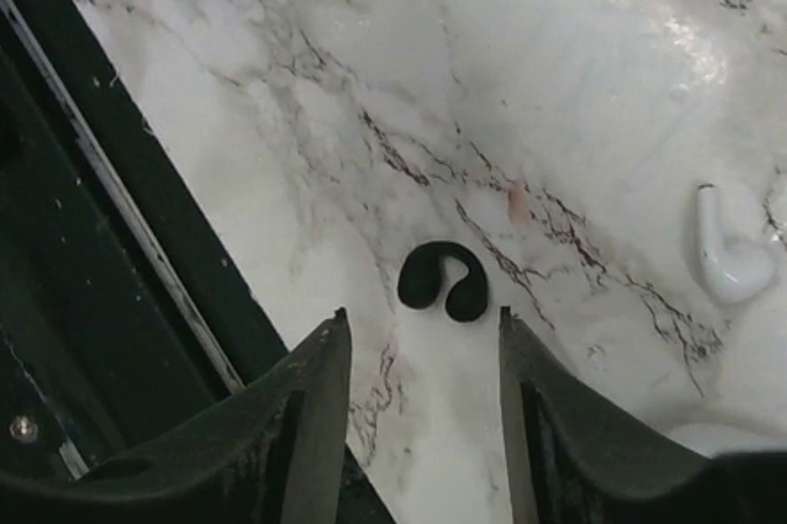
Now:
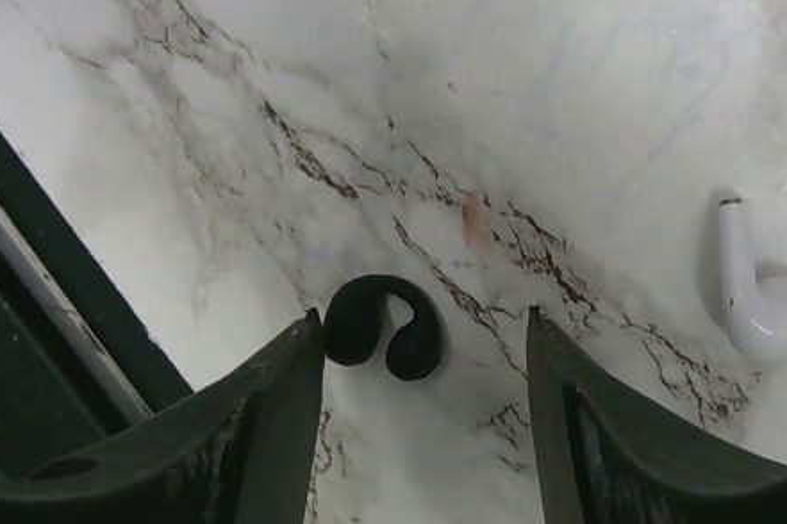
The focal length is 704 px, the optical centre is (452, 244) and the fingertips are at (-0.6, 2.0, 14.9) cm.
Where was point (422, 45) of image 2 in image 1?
[484, 73]
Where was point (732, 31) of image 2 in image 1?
[706, 68]
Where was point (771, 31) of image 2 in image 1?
[733, 68]
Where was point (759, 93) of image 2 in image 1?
[726, 112]
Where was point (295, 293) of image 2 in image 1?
[373, 259]
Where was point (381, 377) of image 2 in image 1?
[441, 320]
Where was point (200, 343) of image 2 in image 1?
[293, 300]
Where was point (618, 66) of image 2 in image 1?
[626, 92]
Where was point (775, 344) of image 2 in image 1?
[740, 298]
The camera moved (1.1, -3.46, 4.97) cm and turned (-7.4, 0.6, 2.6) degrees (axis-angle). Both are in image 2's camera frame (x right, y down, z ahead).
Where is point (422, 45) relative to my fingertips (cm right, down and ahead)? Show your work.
Same point in image 1: (484, 73)
Lens distortion: small
Without the rotation = (484, 73) rotated by (7.4, -0.6, -2.6) degrees = (468, -28)
Disparity in y = -28 - 45 = -73 px
Pixels from centre = -28 - 244 = -272 px
Depth = (focal length · move down - pixels from centre · move ahead) / disparity = (704 · (-3.46) - (-272) · 4.97) / (-73) = (-2435.84 - (-1351.84)) / (-73) = -1084 / (-73) = 14.8 cm
Right of the camera = (x - centre x) · depth / focal length = (422 - 452) · 14.8 / 704 = -0.6 cm
Down from the camera = (y - centre y) · depth / focal length = (45 - 244) · 14.8 / 704 = -4.2 cm
From the fingertips = (right, down, depth) - fingertips = (-0.6, -4.2, 14.8) - (-0.6, 2.0, 14.9) = (0.0, -6.2, -0.1) cm
Between the fingers? no
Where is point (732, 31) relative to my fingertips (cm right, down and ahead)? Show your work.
Same point in image 1: (706, 68)
Lens distortion: small
Without the rotation = (706, 68) rotated by (7.4, -0.6, -2.6) degrees = (698, -43)
Disparity in y = -43 - 31 = -74 px
Pixels from centre = -43 - 244 = -287 px
Depth = (focal length · move down - pixels from centre · move ahead) / disparity = (704 · (-3.46) - (-287) · 4.97) / (-74) = (-2435.84 - (-1426.39)) / (-74) = -1009.45 / (-74) = 13.6 cm
Right of the camera = (x - centre x) · depth / focal length = (732 - 452) · 13.6 / 704 = 5.4 cm
Down from the camera = (y - centre y) · depth / focal length = (31 - 244) · 13.6 / 704 = -4.1 cm
From the fingertips = (right, down, depth) - fingertips = (5.4, -4.1, 13.6) - (-0.6, 2.0, 14.9) = (6.0, -6.1, -1.3) cm
Between the fingers? no
